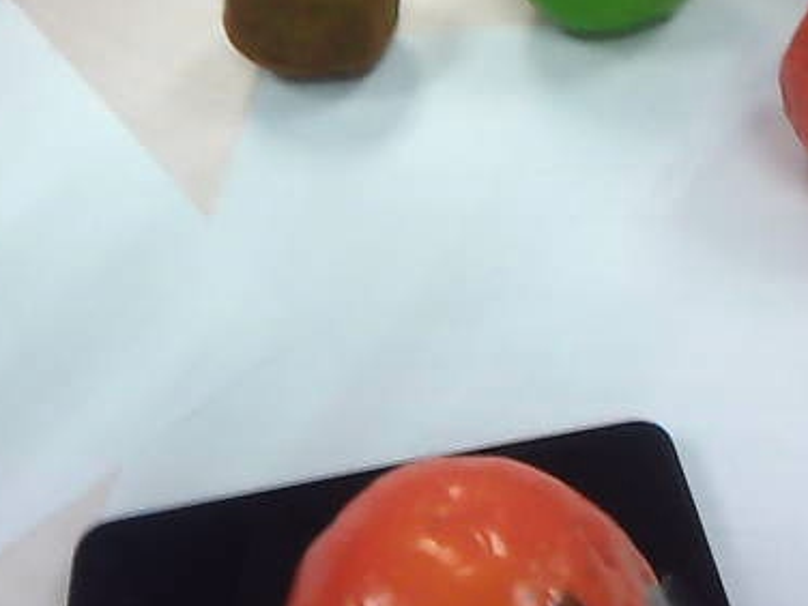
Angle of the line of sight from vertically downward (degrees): 37
